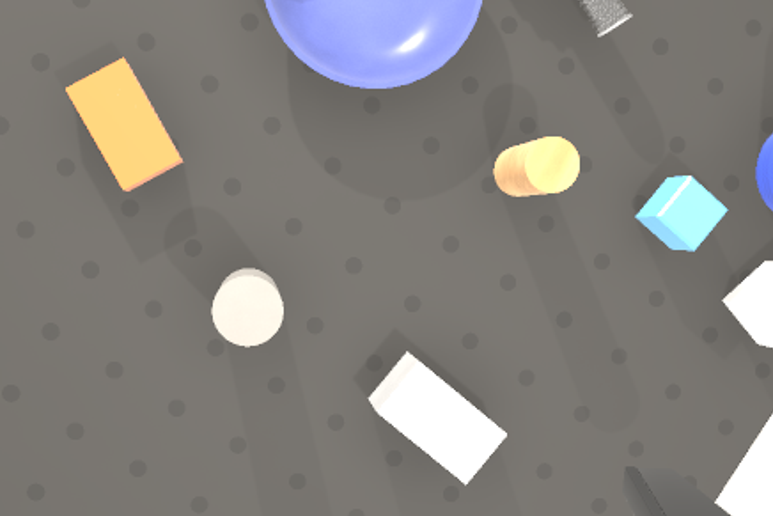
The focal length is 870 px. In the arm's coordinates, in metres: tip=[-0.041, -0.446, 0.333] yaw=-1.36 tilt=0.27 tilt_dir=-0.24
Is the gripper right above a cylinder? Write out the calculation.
Cylinder: at (247, 307)
Going straight down, the gripper lands at: (271, 316)
Offset right in the image ≈ -0.011 m
Offset up in the image ≈ 0.003 m
Image right, in the arm's axes = (cos(yaw), sin(yaw)) = (cos(-1.36), sin(-1.36)) = (0.209, -0.978)
Image up, in the arm's axes = (-sin(yaw), cos(yaw)) = (0.978, 0.209)
Move = offset right × image right + offset up × image up = -0.011 × (0.209, -0.978) + 0.003 × (0.978, 0.209) = (0.001, 0.011) m
Target = tip + move = (-0.041, -0.446) + (0.001, 0.011) = (-0.040, -0.435) m
Distance to move = √(0.001² + 0.011²) = 0.011 m
Lined up (within 0.02 m)? 0.011 < 0.02, so yes
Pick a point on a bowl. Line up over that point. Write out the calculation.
Bowl: at (373, 20)
Going straight down, the gripper lands at: (271, 316)
Offset right in the image ≈ 0.056 m
Offset up in the image ≈ 0.147 m
Image right, in the arm's axes = (cos(yaw), sin(yaw)) = (cos(-1.36), sin(-1.36)) = (0.209, -0.978)
Image up, in the arm's axes = (-sin(yaw), cos(yaw)) = (0.978, 0.209)
Move = offset right × image right + offset up × image up = 0.056 × (0.209, -0.978) + 0.147 × (0.978, 0.209) = (0.155, -0.024) m
Target = tip + move = (-0.041, -0.446) + (0.155, -0.024) = (0.114, -0.470) m
Distance to move = √(0.155² + (-0.024)²) = 0.157 m
Lined up already (within 0.02 m)? 0.157 ≥ 0.02, so no
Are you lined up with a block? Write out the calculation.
Block: at (437, 417)
Going straight down, the gripper lands at: (271, 316)
Offset right in the image ≈ 0.083 m
Offset up in the image ≈ -0.057 m
Image right, in the arm's axes = (cos(yaw), sin(yaw)) = (cos(-1.36), sin(-1.36)) = (0.209, -0.978)
Image up, in the arm's axes = (-sin(yaw), cos(yaw)) = (0.978, 0.209)
Move = offset right × image right + offset up × image up = 0.083 × (0.209, -0.978) + (-0.057) × (0.978, 0.209) = (-0.038, -0.093) m
Target = tip + move = (-0.041, -0.446) + (-0.038, -0.093) = (-0.079, -0.539) m
Distance to move = √((-0.038)² + (-0.093)²) = 0.100 m
Lined up (within 0.02 m)? 0.100 ≥ 0.02, so no
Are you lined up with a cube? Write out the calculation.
Cube: at (681, 213)
Going straight down, the gripper lands at: (271, 316)
Offset right in the image ≈ 0.213 m
Offset up in the image ≈ 0.045 m
Image right, in the arm's axes = (cos(yaw), sin(yaw)) = (cos(-1.36), sin(-1.36)) = (0.209, -0.978)
Image up, in the arm's axes = (-sin(yaw), cos(yaw)) = (0.978, 0.209)
Move = offset right × image right + offset up × image up = 0.213 × (0.209, -0.978) + 0.045 × (0.978, 0.209) = (0.089, -0.199) m
Target = tip + move = (-0.041, -0.446) + (0.089, -0.199) = (0.048, -0.645) m
Distance to move = √(0.089² + (-0.199)²) = 0.218 m
Lined up (within 0.02 m)? 0.218 ≥ 0.02, so no
